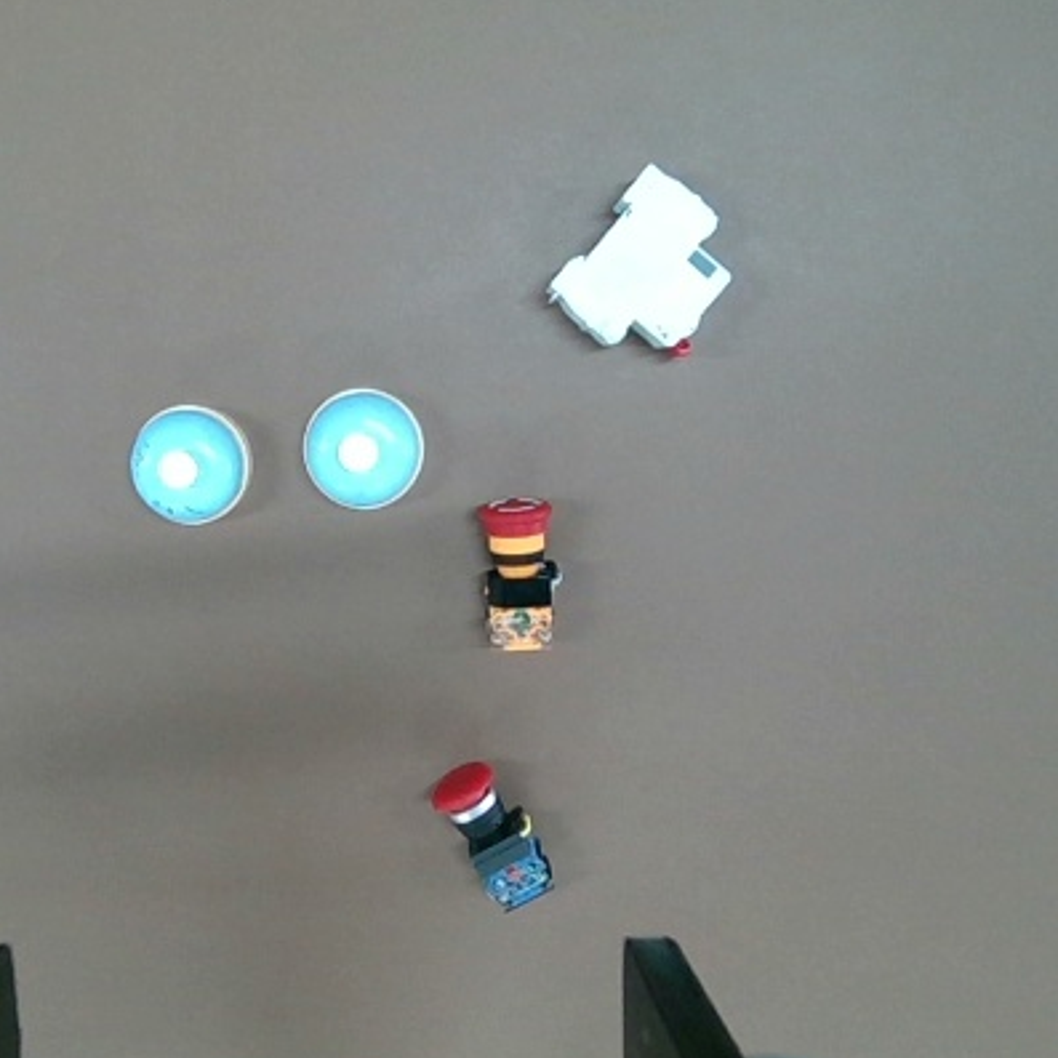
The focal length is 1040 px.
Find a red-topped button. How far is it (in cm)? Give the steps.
Pixel: (462, 792)
Edges: (433, 804), (492, 774)
Apparent span = sqrt((492 - 433)**2 + (804 - 774)**2) = 66 px
Physical span ~ 3.7 cm
Distance = focal length * physical span / apparent span = 1040 * 3.7 / 66 = 58.3 cm
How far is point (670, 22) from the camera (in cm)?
50.4
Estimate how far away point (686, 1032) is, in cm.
12.1
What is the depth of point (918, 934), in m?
0.587
